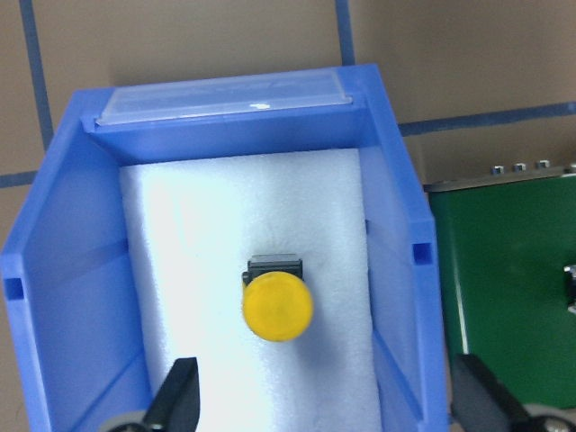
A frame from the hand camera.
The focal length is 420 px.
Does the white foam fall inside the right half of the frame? No.
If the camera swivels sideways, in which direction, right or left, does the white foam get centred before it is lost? Left.
